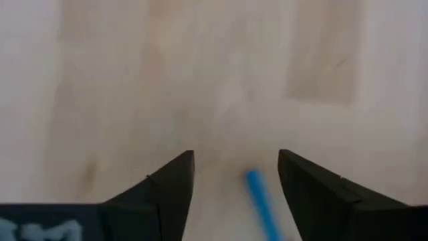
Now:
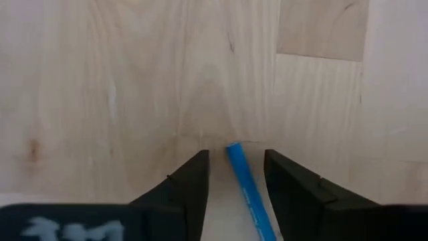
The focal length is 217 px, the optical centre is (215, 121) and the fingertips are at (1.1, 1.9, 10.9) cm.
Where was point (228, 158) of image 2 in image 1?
[246, 183]
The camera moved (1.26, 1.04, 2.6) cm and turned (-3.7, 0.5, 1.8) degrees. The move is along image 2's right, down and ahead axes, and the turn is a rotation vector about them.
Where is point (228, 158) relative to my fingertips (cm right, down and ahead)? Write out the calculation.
Match in image 1: (246, 183)
Lens distortion: small
With the camera's turn undone = (246, 183) rotated by (3.7, -0.5, -1.8) degrees = (245, 167)
Disparity in x = 245 - 228 = 17 px
Pixels from centre = 245 - 215 = 30 px
Depth = (focal length * move right - pixels from centre * move ahead) / disparity = (217 * 1.26 - 30 * 2.6) / 17 = (273.42 - 78) / 17 = 195.42 / 17 = 11.5 cm
Right of the camera = (x - centre x) * depth / focal length = (228 - 215) * 11.5 / 217 = 0.7 cm
Down from the camera = (y - centre y) * depth / focal length = (158 - 121) * 11.5 / 217 = 2.0 cm
Offset = (right, down, depth) - fingertips = (0.7, 2.0, 11.5) - (1.1, 1.9, 10.9) = (-0.4, 0.1, 0.6) cm
If I closed now, would that point be between the fingertips? maybe
